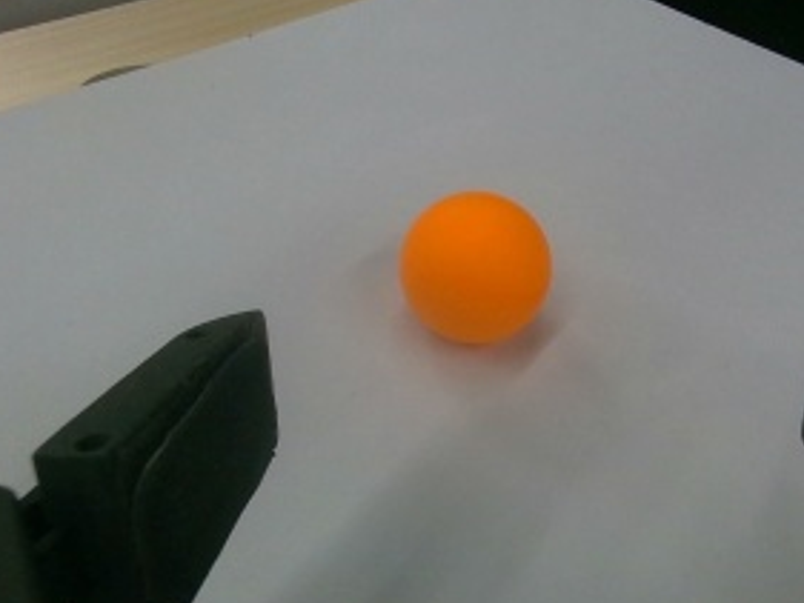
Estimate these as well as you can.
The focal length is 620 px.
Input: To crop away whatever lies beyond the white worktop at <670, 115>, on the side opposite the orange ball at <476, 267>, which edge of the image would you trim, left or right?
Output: right
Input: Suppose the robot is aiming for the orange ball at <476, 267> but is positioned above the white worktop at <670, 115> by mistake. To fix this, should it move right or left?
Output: left
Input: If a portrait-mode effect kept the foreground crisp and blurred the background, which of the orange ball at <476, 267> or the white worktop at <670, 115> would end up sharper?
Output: the orange ball
